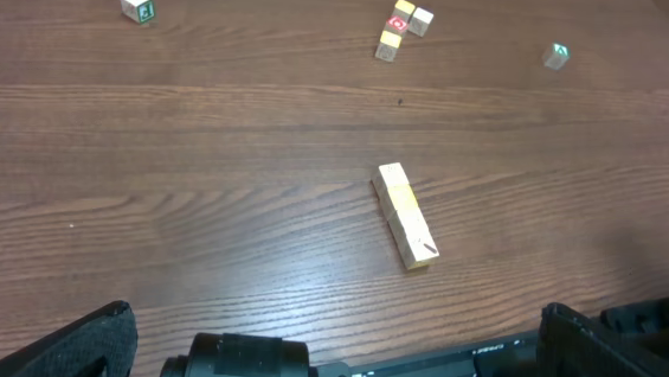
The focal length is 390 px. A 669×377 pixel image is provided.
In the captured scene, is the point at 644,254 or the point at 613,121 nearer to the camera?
the point at 644,254

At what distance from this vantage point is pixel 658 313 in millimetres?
429

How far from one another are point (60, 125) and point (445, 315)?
0.47 meters

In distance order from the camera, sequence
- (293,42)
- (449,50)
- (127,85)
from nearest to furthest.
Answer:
(127,85) < (293,42) < (449,50)

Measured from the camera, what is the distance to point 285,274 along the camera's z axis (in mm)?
399

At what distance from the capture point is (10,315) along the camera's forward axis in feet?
1.06

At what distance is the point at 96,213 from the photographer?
0.38m

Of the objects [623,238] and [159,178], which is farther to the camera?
[623,238]

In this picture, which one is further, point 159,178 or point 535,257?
point 535,257

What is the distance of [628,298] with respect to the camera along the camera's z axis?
48.2 centimetres

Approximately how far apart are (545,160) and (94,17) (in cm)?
67.5

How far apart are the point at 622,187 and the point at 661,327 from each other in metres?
0.24

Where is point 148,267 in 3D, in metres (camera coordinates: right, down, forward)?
(-0.180, 0.076, 0.369)

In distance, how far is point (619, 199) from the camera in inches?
22.38

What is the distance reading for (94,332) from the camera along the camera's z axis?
0.250 ft

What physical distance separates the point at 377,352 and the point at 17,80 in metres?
0.51

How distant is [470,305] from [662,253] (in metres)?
0.33

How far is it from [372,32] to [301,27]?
4.72 inches

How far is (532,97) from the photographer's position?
2.116 ft

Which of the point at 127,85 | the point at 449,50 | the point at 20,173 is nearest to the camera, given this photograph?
the point at 20,173

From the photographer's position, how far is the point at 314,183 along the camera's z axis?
463mm

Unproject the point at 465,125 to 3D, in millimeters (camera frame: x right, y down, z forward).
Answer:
(196, -95, 575)

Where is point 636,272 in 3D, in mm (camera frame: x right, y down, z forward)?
(399, 110, 506)
